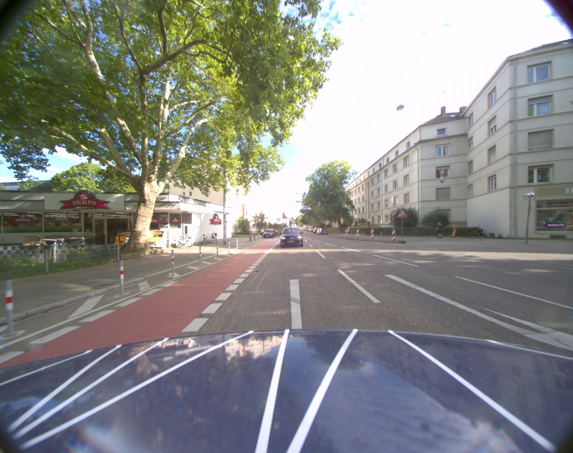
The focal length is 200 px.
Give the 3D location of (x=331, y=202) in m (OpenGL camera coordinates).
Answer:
(9.87, 6.02, -45.62)

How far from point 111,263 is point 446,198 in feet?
118

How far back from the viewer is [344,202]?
148 feet

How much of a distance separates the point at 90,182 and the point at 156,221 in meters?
36.7

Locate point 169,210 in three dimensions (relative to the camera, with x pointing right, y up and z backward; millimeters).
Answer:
(-8100, 1245, -13825)

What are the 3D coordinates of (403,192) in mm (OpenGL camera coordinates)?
(19492, 6041, -33758)

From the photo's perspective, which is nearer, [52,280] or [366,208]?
[52,280]

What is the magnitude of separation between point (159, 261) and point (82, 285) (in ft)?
13.7

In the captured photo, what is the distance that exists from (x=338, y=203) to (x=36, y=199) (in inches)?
1613

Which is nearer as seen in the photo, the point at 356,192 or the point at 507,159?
the point at 507,159

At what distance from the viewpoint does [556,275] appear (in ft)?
20.5

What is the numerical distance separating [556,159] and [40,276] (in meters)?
34.6

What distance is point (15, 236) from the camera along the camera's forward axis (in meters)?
13.8

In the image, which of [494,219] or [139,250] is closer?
[139,250]

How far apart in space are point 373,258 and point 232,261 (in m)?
7.39

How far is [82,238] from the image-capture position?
1455cm

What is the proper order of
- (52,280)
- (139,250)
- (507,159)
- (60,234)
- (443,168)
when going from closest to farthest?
(52,280), (139,250), (60,234), (507,159), (443,168)

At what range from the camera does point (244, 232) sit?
140 ft

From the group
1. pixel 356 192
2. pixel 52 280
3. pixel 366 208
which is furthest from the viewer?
pixel 356 192

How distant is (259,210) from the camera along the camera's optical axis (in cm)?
6225

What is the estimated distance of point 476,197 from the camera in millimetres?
24567

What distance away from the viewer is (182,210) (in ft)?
46.7

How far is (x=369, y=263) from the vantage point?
880 cm
